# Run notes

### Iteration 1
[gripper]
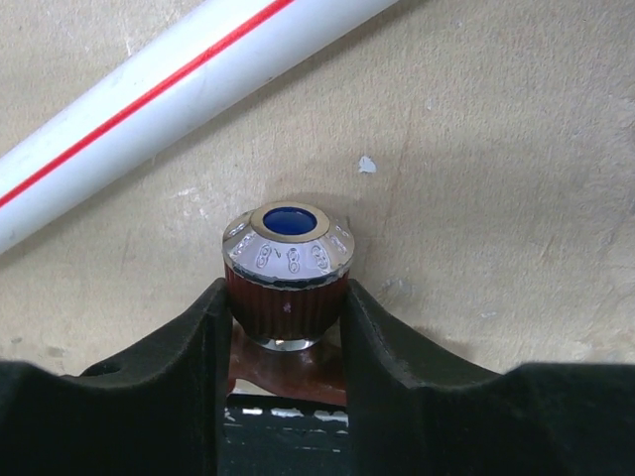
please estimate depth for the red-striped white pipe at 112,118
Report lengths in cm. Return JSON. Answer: {"value_cm": 11.5}
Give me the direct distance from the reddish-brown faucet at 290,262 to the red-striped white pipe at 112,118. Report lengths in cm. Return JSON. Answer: {"value_cm": 6.3}

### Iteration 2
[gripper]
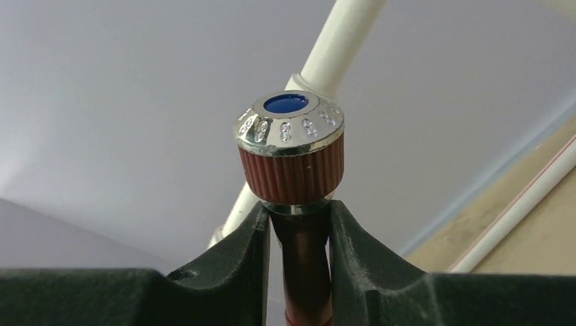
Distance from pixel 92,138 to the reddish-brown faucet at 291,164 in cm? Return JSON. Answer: {"value_cm": 69.1}
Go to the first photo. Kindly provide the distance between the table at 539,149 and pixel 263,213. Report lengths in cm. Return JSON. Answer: {"value_cm": 8.3}
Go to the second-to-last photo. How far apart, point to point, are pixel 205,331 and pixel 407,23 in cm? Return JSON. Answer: {"value_cm": 9.8}
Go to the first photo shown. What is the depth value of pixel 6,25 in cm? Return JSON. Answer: {"value_cm": 13.3}
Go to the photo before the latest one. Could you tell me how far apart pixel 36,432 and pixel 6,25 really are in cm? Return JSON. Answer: {"value_cm": 15.0}
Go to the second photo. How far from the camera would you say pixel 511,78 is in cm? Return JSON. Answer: {"value_cm": 49.1}
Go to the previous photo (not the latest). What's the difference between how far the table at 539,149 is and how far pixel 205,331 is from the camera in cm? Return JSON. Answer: {"value_cm": 3.2}
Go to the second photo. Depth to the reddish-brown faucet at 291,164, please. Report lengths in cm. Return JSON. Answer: {"value_cm": 11.0}
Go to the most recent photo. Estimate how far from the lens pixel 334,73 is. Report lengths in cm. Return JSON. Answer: {"value_cm": 19.5}
